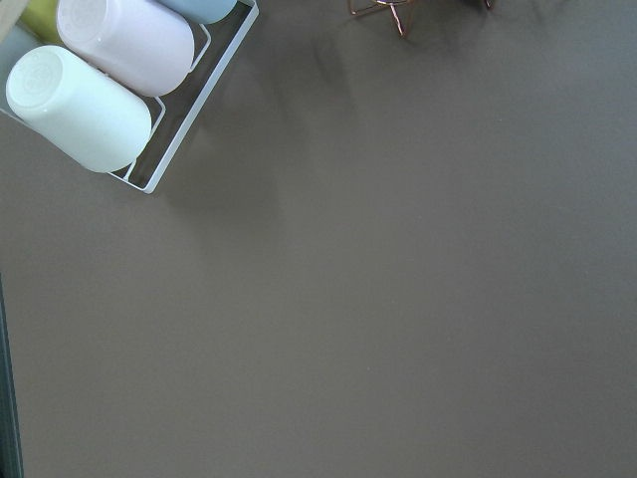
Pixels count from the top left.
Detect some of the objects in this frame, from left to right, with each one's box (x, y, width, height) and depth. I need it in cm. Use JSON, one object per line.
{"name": "white plastic cup", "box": [0, 25, 41, 92], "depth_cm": 36.7}
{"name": "white plastic cup", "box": [6, 46, 145, 126], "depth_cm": 33.2}
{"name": "green cup", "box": [21, 0, 42, 45], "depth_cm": 38.2}
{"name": "white plastic cup", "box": [57, 0, 137, 97], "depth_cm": 35.1}

